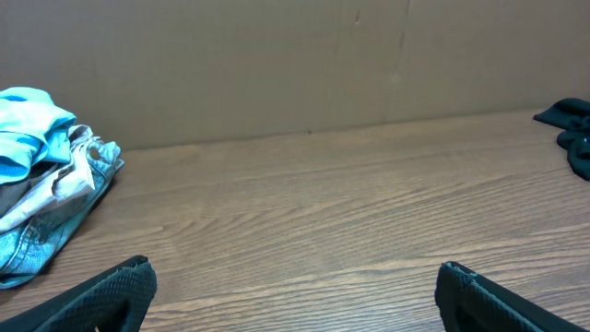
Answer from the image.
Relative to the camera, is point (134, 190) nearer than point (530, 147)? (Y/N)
Y
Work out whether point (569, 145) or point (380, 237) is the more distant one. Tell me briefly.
I'd go with point (569, 145).
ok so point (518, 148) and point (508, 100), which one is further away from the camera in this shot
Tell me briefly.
It's point (508, 100).
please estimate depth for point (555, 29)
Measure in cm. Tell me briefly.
Approximately 65.0 centimetres.
